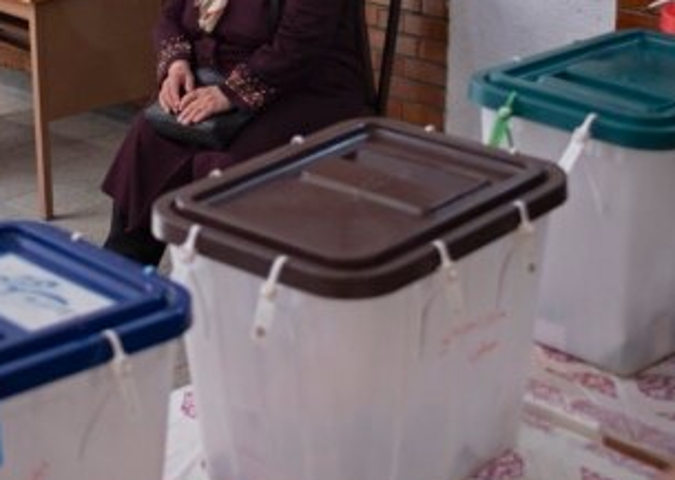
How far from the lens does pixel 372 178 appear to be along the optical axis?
212 centimetres

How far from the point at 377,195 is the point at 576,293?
19.1 inches

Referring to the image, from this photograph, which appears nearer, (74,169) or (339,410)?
(339,410)

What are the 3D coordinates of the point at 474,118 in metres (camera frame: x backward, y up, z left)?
(-4.86, 0.35, -0.39)

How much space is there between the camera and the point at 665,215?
7.68ft

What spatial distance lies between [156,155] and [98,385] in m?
2.55

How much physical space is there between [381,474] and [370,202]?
1.08 ft

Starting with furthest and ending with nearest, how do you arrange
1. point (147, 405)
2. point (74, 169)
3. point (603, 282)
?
point (74, 169)
point (603, 282)
point (147, 405)

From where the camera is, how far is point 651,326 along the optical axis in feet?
8.04

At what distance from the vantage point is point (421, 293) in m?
1.92

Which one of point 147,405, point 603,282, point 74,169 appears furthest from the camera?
point 74,169

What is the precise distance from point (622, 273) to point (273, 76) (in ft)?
6.43

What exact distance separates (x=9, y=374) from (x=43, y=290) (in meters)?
0.22

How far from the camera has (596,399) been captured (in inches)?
94.0

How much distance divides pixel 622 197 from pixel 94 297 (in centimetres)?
81

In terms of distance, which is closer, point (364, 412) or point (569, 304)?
point (364, 412)

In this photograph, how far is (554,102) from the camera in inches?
91.7

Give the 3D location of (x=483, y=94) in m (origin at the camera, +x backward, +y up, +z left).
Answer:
(-2.40, 0.21, -0.21)

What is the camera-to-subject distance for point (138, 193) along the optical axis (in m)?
4.23

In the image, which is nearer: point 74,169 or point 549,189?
point 549,189

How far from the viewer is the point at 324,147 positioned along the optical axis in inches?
88.2

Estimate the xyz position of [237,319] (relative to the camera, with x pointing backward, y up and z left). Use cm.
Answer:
(-197, -9, 12)

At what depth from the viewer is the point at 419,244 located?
1920 mm
